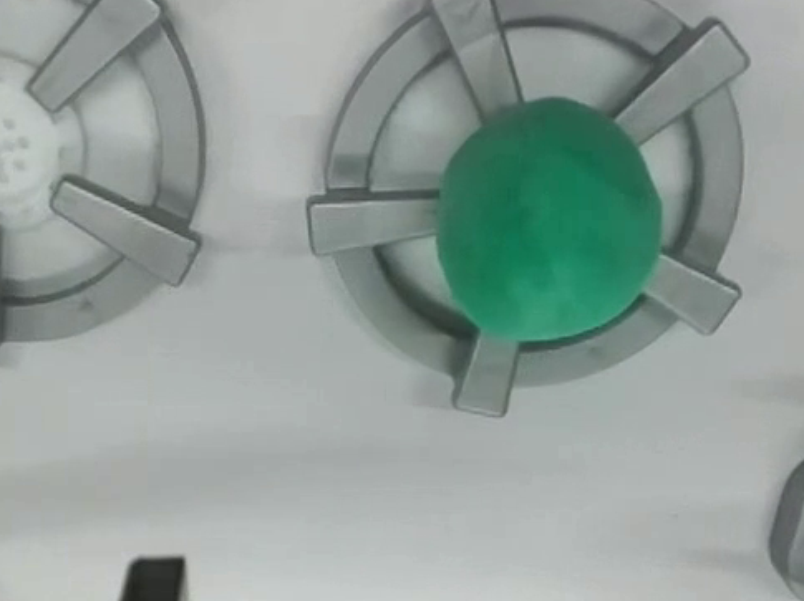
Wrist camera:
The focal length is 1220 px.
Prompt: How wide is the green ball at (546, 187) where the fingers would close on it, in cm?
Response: roughly 6.3 centimeters

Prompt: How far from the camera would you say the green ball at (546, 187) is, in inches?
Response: Its depth is about 13.5 inches.

